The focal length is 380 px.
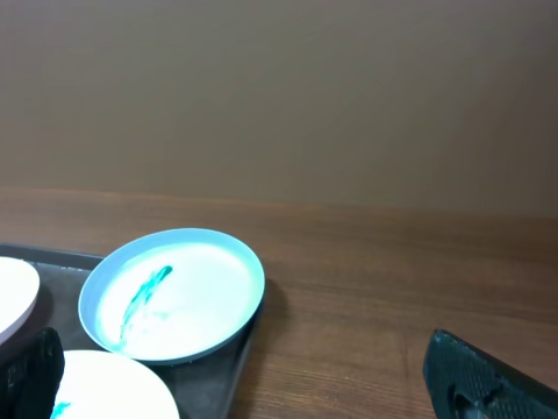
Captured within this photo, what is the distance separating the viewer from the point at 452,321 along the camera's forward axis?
1.256 ft

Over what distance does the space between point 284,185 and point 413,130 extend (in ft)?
0.68

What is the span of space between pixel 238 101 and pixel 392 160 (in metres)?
0.25

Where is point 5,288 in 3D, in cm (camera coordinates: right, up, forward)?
(-30.9, -8.9, 39.6)

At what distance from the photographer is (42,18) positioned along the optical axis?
54.1 cm

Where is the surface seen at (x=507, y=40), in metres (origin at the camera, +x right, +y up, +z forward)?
(0.286, 0.213, 0.498)

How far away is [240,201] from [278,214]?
7.9 centimetres

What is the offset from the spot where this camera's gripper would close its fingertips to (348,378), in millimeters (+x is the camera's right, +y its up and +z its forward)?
(65, -104, 221)

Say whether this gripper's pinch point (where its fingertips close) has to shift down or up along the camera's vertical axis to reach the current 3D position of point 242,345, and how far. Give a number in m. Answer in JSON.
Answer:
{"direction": "down", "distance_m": 0.088}

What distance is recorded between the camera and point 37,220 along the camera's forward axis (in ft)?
1.84

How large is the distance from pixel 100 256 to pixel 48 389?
0.40 metres

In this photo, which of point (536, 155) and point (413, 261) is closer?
point (413, 261)

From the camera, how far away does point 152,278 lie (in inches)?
15.74

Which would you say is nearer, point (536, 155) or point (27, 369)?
point (27, 369)

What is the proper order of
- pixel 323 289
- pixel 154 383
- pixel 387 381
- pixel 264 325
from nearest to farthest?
pixel 154 383 → pixel 387 381 → pixel 264 325 → pixel 323 289

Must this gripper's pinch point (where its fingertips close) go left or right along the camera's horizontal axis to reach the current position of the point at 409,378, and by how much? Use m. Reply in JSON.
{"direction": "right", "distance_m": 0.115}

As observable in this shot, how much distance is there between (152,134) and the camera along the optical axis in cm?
60.5

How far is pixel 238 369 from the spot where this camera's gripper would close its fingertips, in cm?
23.9

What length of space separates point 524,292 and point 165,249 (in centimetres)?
39.9

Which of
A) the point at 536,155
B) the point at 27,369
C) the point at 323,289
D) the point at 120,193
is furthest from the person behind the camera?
the point at 120,193

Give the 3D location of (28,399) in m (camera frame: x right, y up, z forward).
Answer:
(-0.054, -0.041, 0.077)

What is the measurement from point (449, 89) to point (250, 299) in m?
0.39

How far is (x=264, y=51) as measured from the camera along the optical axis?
532 millimetres

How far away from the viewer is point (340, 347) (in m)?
0.35

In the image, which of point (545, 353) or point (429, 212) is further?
point (429, 212)

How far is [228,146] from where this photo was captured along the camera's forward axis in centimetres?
60.0

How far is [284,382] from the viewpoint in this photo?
0.31 m
